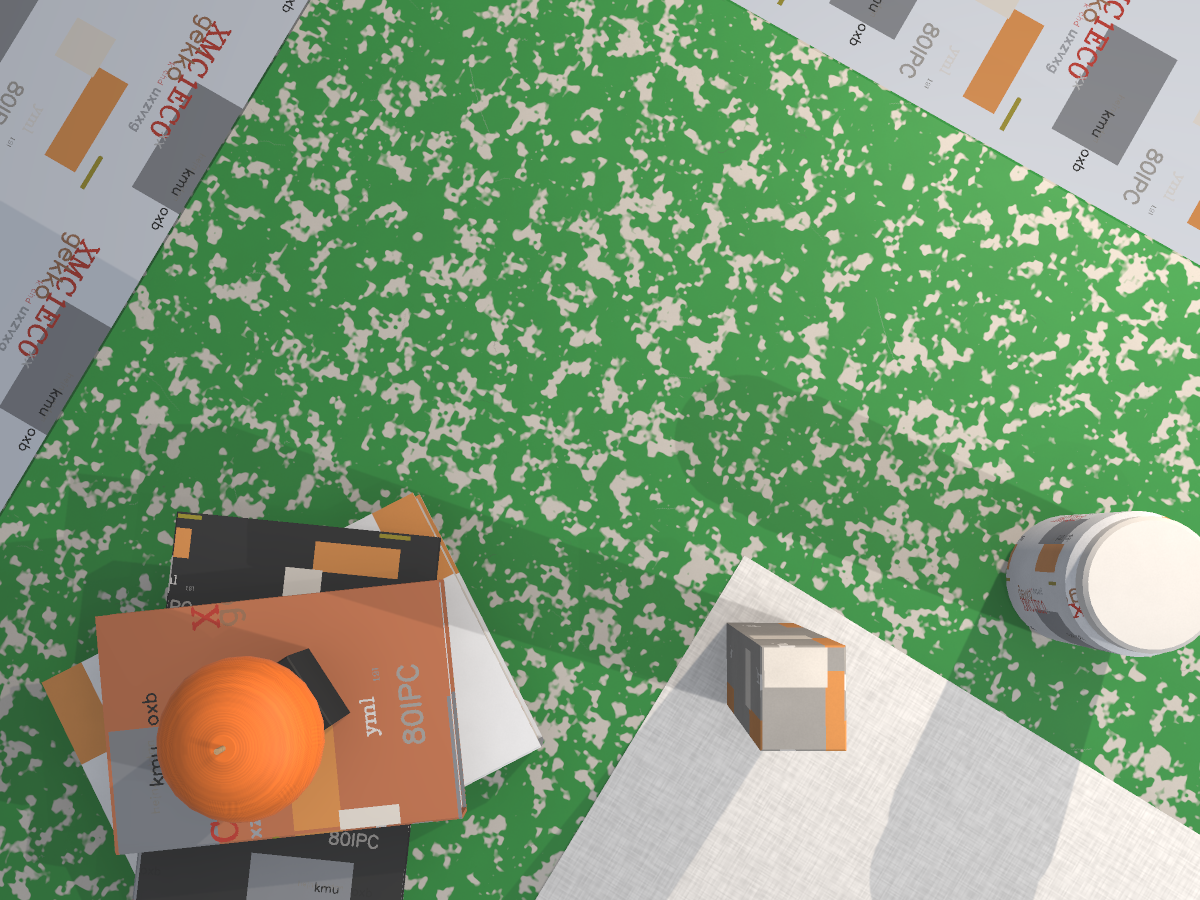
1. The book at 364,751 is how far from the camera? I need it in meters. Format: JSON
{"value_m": 0.782}
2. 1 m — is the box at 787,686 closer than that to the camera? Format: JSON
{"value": true}
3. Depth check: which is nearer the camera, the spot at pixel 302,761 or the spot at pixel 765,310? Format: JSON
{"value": "spot at pixel 302,761"}
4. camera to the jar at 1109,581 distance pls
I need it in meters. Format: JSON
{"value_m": 0.714}
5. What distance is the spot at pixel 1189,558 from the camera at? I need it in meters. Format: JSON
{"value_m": 0.715}
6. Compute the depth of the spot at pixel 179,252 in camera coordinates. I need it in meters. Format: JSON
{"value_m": 0.864}
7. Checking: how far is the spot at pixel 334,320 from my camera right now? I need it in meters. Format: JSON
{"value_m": 0.861}
